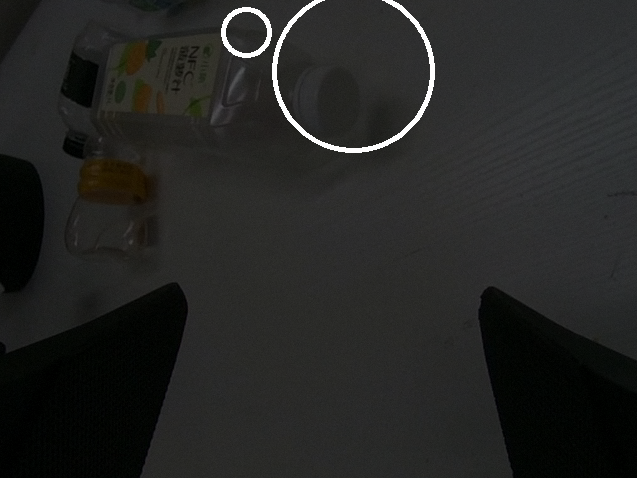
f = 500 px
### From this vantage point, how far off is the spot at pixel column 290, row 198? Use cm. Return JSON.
{"answer_cm": 35.8}

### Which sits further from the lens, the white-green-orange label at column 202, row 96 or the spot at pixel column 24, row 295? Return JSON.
{"answer": "spot at pixel column 24, row 295"}

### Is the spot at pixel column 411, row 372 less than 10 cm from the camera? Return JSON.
{"answer": false}

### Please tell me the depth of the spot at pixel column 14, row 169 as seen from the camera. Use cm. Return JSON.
{"answer_cm": 65.2}

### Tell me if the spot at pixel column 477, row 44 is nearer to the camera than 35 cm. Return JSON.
{"answer": true}

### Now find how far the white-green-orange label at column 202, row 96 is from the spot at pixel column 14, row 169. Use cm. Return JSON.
{"answer_cm": 47.4}

